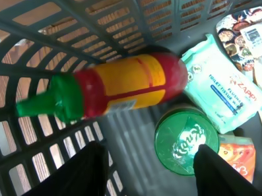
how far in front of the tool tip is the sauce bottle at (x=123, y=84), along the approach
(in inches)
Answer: 3.8 inches.
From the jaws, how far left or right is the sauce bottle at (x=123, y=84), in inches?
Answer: Left: 0.9 inches.
